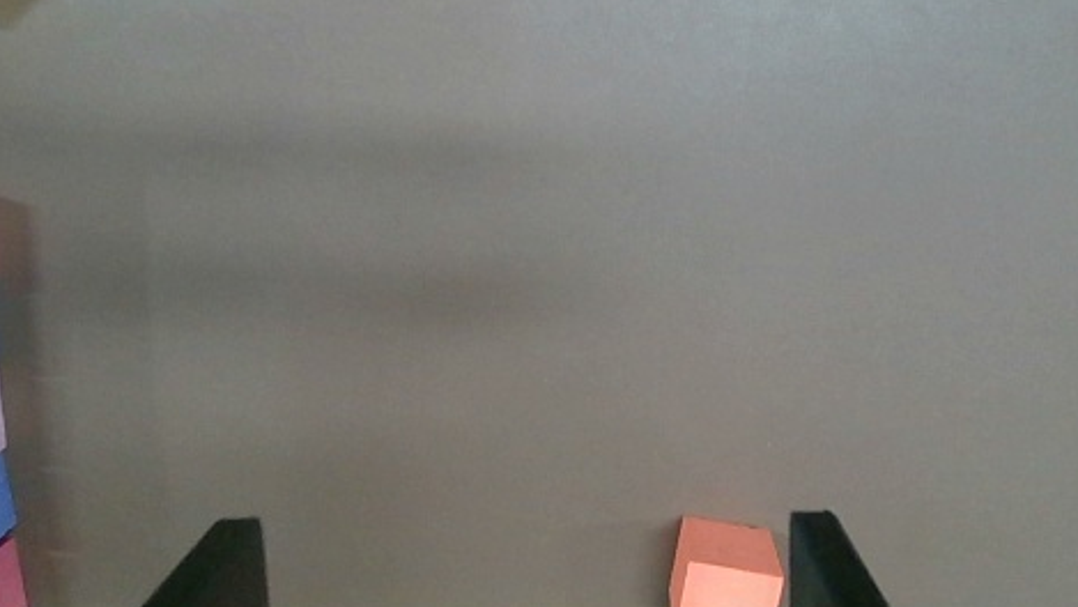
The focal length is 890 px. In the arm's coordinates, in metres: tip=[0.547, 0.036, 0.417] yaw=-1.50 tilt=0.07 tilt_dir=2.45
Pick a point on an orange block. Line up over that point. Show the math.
Orange block: pixel (729, 571)
Where the gripper would land: (597, 186)
Gap right in the image ≈ 0.082 m
Gap up in the image ≈ -0.239 m
Image right, in the arm's axes = (cos(yaw), sin(yaw)) = (cos(-1.50), sin(-1.50)) = (0.071, -0.997)
Image up, in the arm's axes = (-sin(yaw), cos(yaw)) = (0.997, 0.071)
Move = gap right · image right + gap up · image up = 0.082 · (0.071, -0.997) + (-0.239) · (0.997, 0.071) = (-0.232, -0.099) m
New position = tip + move = (0.547, 0.036) + (-0.232, -0.099) = (0.315, -0.063) m
Length of the move = √((-0.232)² + (-0.099)²) = 0.252 m
Lined up to begin with (within 0.02 m)? 0.252 ≥ 0.02, so no
